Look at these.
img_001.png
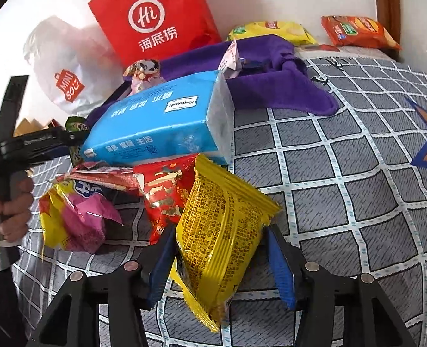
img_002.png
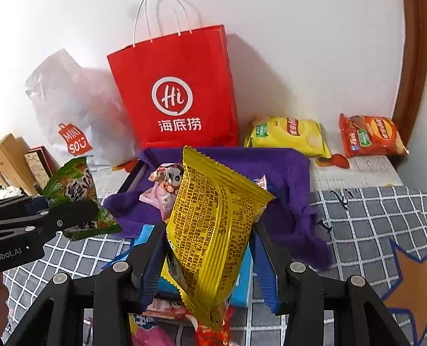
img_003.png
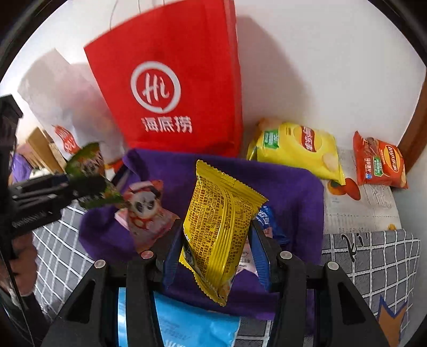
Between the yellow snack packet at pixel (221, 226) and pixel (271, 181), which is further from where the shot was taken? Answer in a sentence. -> Pixel (271, 181), it's more distant.
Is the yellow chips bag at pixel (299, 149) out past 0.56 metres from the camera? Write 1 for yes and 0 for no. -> 0
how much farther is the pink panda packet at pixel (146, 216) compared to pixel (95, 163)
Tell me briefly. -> Roughly 0.049 metres farther from the camera.
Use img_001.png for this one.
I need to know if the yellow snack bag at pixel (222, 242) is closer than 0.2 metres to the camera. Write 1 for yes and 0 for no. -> 1
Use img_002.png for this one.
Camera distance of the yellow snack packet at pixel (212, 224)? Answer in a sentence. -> I'd say 0.090 metres.
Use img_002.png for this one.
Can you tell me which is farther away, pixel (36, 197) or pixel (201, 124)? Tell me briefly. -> Looks like pixel (201, 124).
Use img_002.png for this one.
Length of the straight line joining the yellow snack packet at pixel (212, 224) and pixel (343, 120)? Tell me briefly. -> Best guess: 0.504 metres.
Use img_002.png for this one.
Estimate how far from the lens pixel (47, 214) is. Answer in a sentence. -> Its depth is about 0.110 metres.
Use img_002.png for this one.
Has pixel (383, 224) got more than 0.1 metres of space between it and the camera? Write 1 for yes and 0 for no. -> 1
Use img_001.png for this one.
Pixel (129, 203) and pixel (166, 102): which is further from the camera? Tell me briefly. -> Pixel (129, 203).
